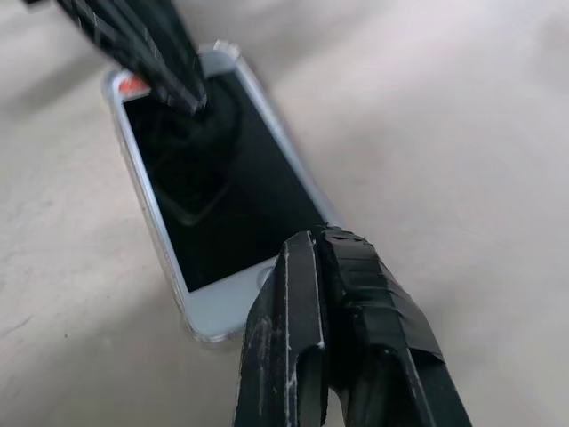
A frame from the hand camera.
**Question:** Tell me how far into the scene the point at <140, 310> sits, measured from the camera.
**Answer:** around 11 cm

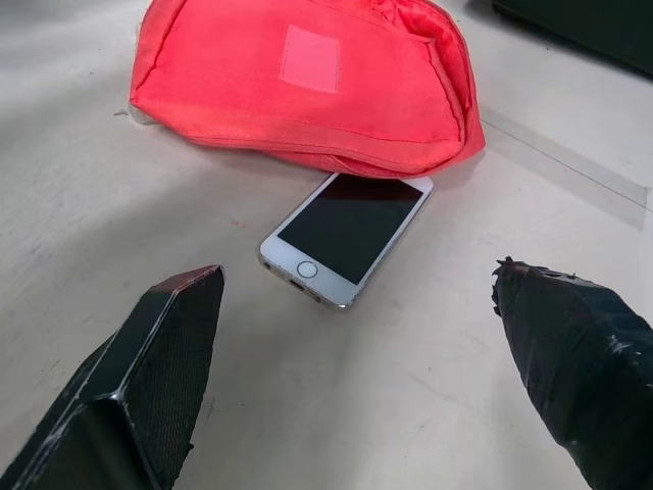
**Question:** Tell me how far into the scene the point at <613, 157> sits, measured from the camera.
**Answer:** around 32 cm

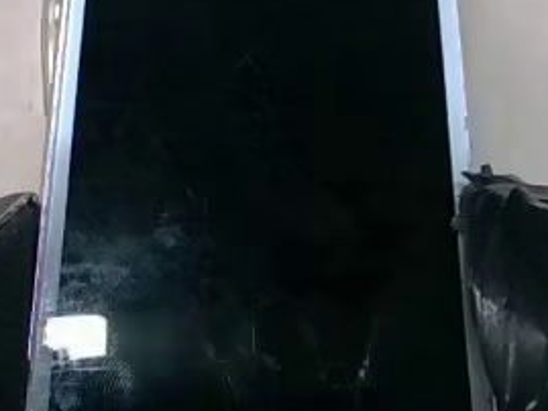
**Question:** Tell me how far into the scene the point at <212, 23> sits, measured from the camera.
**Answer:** around 11 cm

